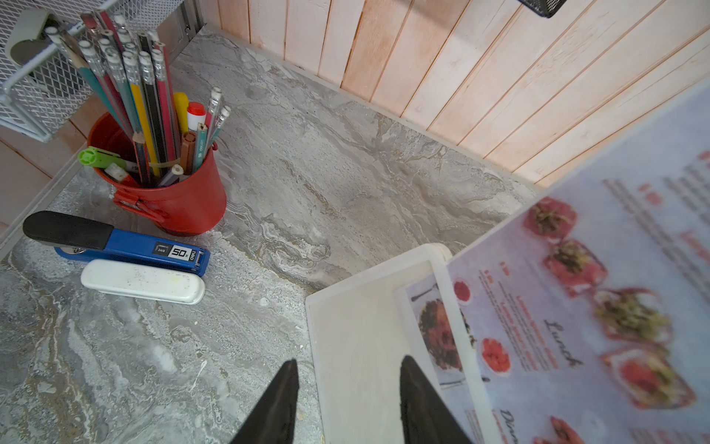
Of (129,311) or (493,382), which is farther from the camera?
(129,311)

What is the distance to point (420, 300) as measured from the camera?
0.171 m

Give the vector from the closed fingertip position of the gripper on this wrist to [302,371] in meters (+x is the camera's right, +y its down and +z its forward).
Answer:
(-0.056, 0.113, 0.206)

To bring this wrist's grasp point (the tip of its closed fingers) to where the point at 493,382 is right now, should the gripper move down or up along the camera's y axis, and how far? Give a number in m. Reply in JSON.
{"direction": "down", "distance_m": 0.027}

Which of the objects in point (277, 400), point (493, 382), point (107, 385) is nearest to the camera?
point (277, 400)

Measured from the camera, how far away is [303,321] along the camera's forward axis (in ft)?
1.049

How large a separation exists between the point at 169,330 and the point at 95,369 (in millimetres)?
67

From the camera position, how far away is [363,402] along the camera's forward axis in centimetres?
21.6

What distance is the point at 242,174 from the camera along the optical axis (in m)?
0.362

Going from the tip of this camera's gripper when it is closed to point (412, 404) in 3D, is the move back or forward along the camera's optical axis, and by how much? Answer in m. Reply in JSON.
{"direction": "back", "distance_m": 0.018}

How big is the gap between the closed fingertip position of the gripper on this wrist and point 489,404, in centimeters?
9.2

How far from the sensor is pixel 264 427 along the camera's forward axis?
63 millimetres

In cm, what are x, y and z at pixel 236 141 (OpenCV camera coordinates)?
(-17.1, -12.1, 37.7)

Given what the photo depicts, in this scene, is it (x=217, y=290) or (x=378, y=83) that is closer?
(x=217, y=290)

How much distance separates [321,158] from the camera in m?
0.408

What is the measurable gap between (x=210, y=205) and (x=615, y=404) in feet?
1.113

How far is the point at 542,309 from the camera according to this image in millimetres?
117

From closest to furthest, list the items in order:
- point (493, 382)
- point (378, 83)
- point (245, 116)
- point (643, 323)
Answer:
point (643, 323) → point (493, 382) → point (245, 116) → point (378, 83)

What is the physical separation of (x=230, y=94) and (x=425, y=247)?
39.8 cm

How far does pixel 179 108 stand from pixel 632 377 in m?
0.335

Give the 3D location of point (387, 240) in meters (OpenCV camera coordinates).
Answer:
(0.061, 0.021, 0.393)

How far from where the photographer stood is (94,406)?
0.793 ft

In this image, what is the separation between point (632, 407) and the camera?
9.2 centimetres

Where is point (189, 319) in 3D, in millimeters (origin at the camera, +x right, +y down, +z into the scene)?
(-184, 99, 287)

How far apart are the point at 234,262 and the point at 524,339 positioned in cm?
30.6

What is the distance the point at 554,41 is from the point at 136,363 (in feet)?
2.139
